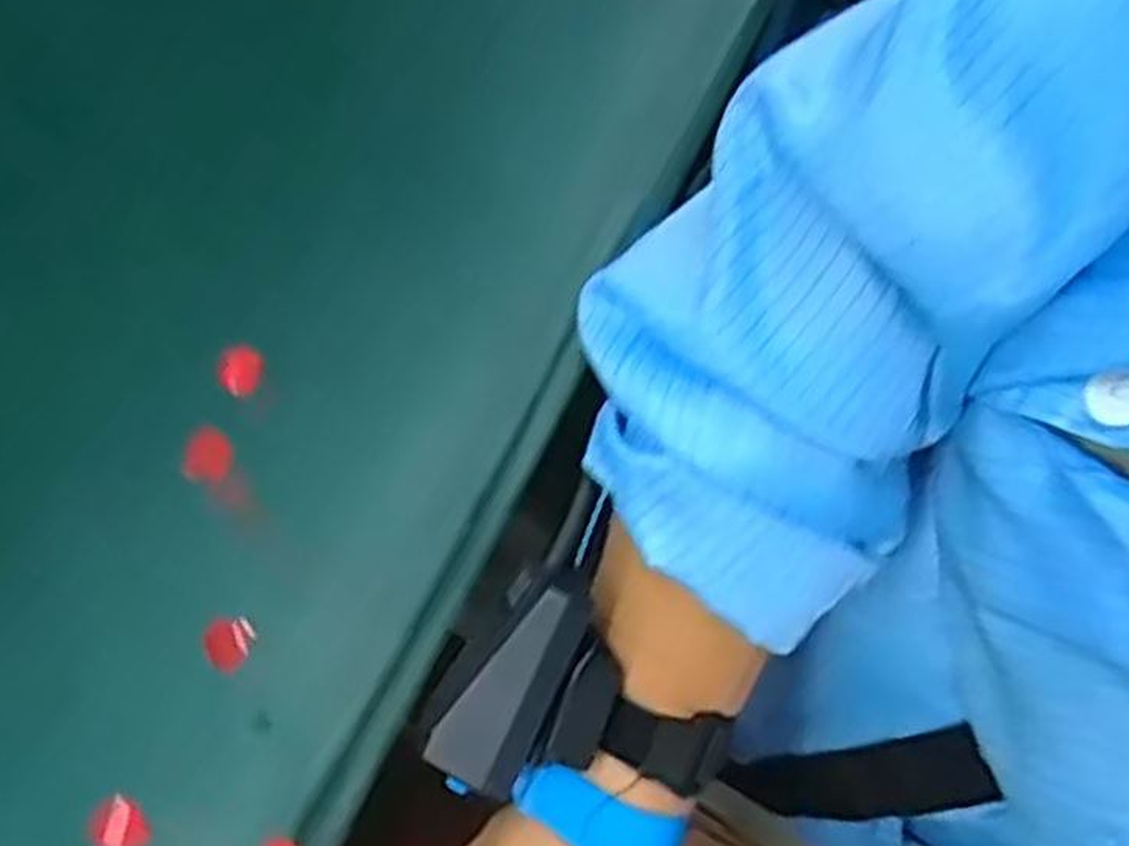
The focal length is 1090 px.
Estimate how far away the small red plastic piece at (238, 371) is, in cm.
40.4
